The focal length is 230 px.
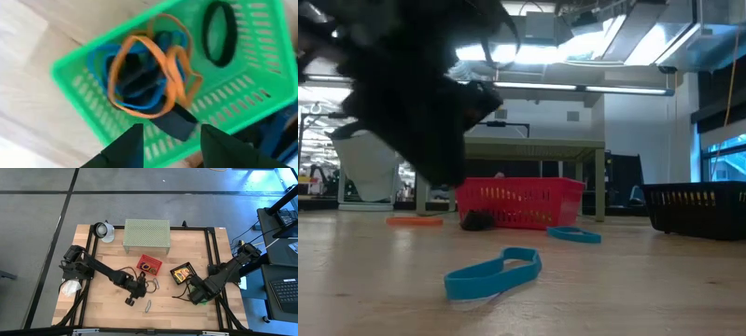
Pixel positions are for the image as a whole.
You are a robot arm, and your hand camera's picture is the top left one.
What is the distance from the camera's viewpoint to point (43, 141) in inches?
8.86

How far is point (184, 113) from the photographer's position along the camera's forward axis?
189 millimetres

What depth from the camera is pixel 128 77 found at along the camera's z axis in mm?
172

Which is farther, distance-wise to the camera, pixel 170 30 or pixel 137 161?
pixel 170 30

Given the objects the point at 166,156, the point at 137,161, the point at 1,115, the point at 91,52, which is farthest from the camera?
the point at 1,115

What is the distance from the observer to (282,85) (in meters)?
0.18

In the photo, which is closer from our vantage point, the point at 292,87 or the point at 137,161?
the point at 137,161

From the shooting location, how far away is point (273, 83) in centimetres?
18.9

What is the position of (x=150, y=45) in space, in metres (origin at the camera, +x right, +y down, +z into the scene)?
(0.001, -0.026, 0.160)

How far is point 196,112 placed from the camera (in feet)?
0.70

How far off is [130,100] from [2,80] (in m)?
0.11

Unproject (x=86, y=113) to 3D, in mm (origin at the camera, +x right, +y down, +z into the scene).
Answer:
(-43, 20, 159)

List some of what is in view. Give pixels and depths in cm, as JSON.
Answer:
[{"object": "green basket", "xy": [257, 53], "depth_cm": 19.4}]

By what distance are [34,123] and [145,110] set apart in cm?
11.1

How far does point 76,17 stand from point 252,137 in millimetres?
196

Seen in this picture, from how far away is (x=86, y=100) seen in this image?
0.545 feet

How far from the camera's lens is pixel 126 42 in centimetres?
16.2

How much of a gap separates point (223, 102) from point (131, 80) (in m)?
0.09
